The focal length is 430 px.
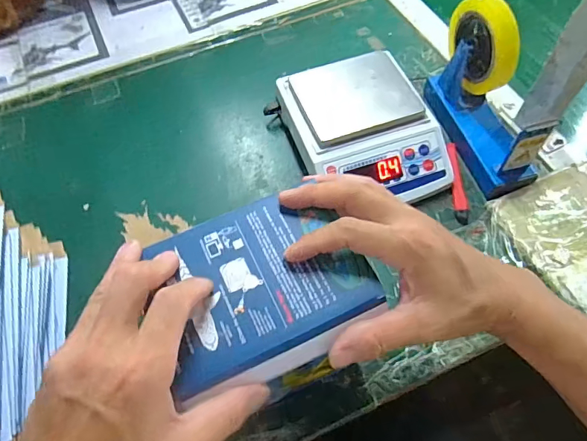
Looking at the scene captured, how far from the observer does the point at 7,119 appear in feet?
2.153

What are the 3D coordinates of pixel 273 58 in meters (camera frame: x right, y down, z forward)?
(-0.033, -0.260, 0.695)

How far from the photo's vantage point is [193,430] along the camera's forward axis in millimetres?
245

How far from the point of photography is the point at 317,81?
1.881ft

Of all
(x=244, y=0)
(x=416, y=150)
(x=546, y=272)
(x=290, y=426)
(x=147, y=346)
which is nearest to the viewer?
(x=147, y=346)

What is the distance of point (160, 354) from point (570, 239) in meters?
0.489

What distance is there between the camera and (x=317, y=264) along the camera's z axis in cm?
30.1

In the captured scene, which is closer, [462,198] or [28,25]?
[462,198]

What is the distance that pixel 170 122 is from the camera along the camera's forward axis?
645 millimetres

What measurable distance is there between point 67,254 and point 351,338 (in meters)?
0.407

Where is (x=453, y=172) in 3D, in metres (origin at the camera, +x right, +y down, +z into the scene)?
(0.210, -0.063, 0.567)

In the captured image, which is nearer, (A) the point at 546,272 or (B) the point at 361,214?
(B) the point at 361,214

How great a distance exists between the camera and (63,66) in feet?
2.343

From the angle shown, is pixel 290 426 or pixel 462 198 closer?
pixel 290 426

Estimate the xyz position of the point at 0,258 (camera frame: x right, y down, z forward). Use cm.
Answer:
(-28.7, 3.8, 42.3)

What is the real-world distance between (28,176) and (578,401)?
65.2cm

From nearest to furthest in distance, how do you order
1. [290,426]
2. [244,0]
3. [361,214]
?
[361,214] → [290,426] → [244,0]

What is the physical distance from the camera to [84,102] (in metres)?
0.670

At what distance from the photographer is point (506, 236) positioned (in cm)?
52.6

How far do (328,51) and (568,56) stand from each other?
334mm

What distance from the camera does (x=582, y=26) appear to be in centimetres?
48.0

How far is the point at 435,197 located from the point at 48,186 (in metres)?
0.518

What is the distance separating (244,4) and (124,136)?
0.348 meters
